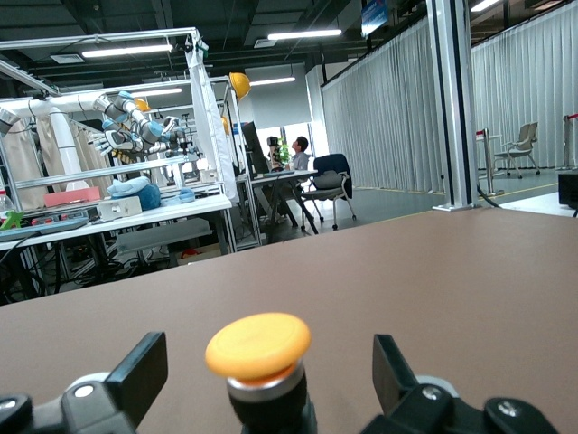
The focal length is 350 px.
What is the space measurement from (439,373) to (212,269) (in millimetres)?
345

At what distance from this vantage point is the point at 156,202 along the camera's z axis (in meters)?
2.094

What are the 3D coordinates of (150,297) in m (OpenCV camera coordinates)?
(-0.172, 0.092, 0.423)

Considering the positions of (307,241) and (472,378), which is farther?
(307,241)

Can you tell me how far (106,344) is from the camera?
1.043 ft

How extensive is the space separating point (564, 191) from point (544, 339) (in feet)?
1.512

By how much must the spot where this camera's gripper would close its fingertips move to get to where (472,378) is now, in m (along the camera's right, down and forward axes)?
(0.116, 0.030, 0.039)

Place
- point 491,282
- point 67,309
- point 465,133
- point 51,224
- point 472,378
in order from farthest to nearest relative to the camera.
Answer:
point 51,224
point 465,133
point 67,309
point 491,282
point 472,378

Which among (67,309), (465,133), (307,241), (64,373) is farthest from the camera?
(465,133)

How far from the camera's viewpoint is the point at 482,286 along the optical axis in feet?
1.036

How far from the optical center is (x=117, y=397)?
111 millimetres

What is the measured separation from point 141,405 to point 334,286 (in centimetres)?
26.1

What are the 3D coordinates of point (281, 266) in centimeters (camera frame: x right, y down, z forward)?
(-1.4, 5.9, 45.6)

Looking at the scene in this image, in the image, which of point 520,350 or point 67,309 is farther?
point 67,309

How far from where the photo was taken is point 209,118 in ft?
7.600

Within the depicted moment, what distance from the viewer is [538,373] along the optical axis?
7.83 inches

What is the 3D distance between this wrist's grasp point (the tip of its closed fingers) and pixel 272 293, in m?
0.213

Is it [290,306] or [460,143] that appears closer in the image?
[290,306]

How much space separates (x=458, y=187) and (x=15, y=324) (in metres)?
0.680

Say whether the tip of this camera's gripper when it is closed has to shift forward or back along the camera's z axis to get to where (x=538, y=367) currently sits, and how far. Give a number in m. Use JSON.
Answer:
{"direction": "forward", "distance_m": 0.040}

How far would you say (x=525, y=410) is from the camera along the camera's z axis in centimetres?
9.4

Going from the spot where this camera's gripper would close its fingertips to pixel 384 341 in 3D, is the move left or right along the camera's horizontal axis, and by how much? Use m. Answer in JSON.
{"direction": "right", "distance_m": 0.047}

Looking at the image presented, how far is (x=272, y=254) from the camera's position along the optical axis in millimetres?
519

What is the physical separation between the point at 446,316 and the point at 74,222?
1.782 meters

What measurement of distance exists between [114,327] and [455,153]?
583 mm

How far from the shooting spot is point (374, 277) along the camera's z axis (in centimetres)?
37.6

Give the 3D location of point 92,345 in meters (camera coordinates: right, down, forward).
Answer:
(-0.183, 0.114, 0.318)
